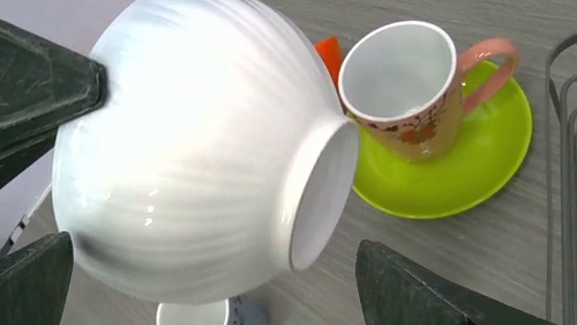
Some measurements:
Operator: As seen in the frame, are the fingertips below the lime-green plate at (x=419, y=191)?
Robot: Yep.
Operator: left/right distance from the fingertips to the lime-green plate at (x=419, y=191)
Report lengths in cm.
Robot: right by 16.7
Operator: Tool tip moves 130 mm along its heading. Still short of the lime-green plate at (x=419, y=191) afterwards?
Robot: Yep.
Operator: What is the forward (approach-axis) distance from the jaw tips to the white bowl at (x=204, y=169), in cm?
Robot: 1.1
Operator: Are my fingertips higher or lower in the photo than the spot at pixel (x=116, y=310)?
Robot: Higher.
